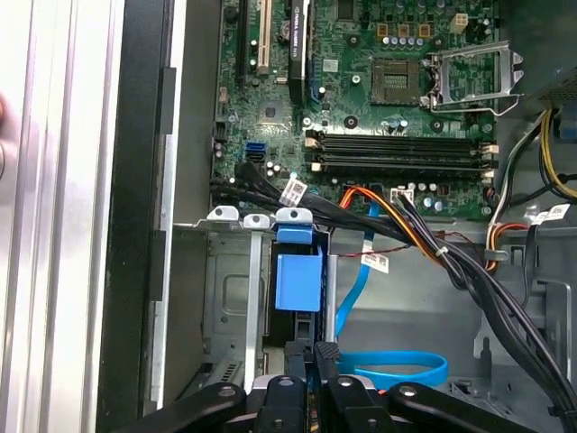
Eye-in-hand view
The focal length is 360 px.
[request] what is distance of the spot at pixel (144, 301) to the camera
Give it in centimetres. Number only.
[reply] 15.7
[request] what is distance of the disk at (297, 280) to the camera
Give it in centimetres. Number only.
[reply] 16.9
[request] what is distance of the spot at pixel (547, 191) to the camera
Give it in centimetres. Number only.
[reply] 31.2
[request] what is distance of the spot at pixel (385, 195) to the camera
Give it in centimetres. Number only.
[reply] 30.3
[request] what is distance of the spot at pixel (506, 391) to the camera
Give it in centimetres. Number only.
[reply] 28.2
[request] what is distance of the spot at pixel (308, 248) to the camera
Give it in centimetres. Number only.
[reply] 17.3
